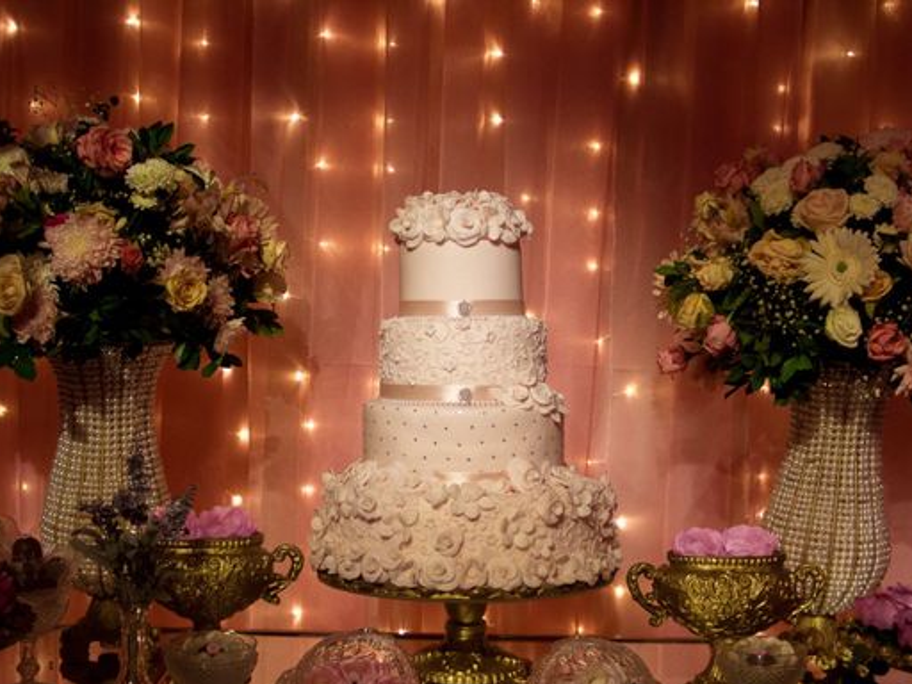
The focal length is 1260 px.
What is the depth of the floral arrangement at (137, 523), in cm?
163.4
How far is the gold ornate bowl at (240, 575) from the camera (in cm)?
197.3
